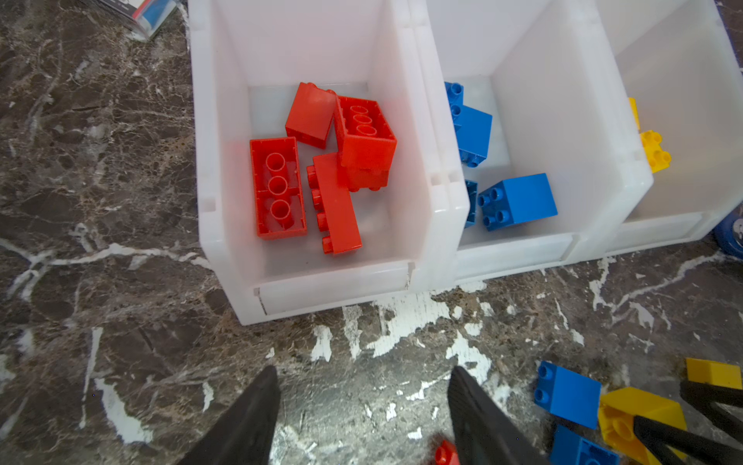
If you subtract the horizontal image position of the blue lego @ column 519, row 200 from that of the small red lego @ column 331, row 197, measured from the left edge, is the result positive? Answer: no
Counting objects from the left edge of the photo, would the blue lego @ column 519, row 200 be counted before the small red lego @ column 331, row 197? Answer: no
